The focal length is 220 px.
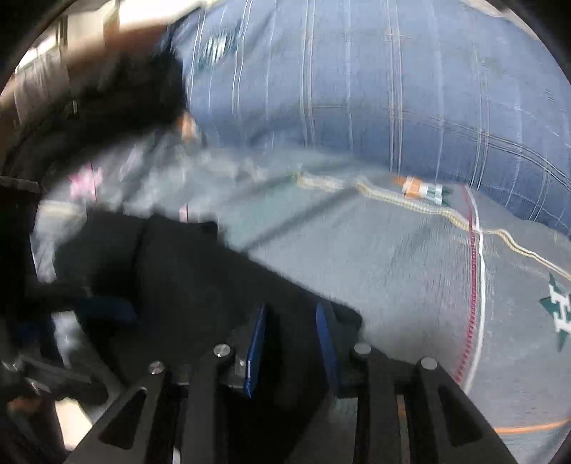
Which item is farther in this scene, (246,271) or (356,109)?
(356,109)

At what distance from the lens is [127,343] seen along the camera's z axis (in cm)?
11.9

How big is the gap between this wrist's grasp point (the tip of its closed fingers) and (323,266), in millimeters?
53

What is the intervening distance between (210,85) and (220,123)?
0.110m

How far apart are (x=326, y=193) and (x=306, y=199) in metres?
0.025

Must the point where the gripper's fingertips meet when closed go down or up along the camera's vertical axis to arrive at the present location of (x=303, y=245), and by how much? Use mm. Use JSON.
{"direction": "up", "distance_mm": 41}

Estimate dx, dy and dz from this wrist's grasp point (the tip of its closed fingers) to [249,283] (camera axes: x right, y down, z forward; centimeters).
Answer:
(-2.4, -1.6, 0.1)

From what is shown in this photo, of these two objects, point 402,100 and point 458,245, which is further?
point 402,100

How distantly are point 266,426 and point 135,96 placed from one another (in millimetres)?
575

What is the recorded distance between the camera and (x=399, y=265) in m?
0.162

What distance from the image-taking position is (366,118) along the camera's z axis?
30.5 cm

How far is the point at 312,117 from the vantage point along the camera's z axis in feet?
1.130

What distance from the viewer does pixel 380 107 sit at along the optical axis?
0.931ft

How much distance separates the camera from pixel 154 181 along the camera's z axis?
1.140 ft

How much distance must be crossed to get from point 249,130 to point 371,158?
0.836ft

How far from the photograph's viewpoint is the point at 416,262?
0.530 ft

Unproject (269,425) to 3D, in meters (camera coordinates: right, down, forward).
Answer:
(-0.009, 0.085, 0.081)

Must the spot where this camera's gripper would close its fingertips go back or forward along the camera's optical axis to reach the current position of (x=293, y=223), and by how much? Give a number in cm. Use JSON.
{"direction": "forward", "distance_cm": 7.5}

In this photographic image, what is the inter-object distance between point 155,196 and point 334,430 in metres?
0.359

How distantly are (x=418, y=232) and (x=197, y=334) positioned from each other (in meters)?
0.203

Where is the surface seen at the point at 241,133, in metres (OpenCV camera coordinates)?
(-0.101, -0.254, 0.424)

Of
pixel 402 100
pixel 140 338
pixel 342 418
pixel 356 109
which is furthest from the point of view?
pixel 356 109

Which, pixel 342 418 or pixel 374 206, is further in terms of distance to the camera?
pixel 374 206

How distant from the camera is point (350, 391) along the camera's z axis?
0.062 metres

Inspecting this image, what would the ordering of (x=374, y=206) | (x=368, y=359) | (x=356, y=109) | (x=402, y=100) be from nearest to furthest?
(x=368, y=359), (x=374, y=206), (x=402, y=100), (x=356, y=109)

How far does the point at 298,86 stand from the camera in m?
0.324

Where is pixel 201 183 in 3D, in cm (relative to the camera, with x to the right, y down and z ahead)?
(-12.2, -9.3, 28.2)
